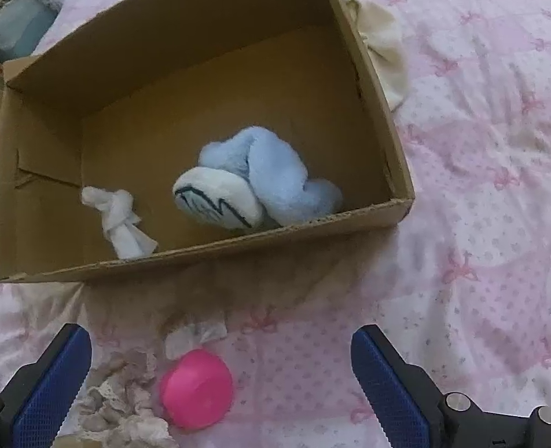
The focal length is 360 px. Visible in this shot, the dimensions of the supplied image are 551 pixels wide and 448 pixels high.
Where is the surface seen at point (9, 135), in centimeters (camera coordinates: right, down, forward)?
(-22.5, -7.9, 23.7)

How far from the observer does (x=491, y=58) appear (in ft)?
0.875

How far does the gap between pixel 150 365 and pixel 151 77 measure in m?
0.250

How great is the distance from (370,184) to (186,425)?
0.624 feet

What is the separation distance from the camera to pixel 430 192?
0.765 ft

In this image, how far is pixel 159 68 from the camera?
0.940ft

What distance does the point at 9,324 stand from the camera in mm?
289

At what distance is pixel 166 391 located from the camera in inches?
6.99

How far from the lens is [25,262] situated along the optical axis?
236 mm

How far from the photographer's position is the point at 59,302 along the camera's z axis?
28.2cm

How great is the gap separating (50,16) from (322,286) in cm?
77.9

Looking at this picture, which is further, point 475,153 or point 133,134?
point 133,134

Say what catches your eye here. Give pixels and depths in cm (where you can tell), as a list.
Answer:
- pink ball [197,388]: 17.9 cm
- crumpled beige cloth [127,416]: 18.5 cm
- pink quilt [544,131]
- knotted white cloth [121,221]: 27.2 cm
- blue plush toy [271,178]: 19.3 cm
- cardboard box [377,212]: 14.8 cm

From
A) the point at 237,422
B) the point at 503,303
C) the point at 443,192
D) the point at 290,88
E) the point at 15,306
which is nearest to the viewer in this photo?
the point at 503,303

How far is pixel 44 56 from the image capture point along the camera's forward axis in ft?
0.729

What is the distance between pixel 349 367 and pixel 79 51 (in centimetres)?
30.1

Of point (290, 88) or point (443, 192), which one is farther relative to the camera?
point (290, 88)

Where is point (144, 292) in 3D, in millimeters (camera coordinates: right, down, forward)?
(-102, 55, 264)
